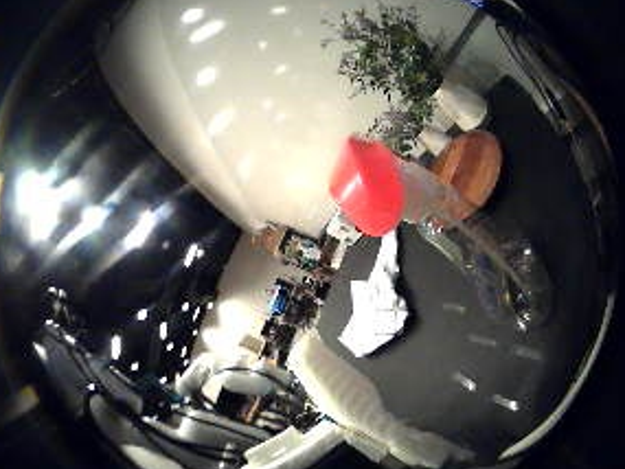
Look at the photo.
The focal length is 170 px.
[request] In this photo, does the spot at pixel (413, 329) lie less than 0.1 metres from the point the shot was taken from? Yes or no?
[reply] No
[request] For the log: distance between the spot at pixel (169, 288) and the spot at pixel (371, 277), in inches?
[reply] Somewhere around 186.6 inches.
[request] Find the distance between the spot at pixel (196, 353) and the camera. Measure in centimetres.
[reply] Depth: 435.2 centimetres.
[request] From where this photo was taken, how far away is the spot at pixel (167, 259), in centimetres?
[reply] Estimated at 307.2 centimetres.
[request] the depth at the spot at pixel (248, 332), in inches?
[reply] Approximately 188.7 inches.
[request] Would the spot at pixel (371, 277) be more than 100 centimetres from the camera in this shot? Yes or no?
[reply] No
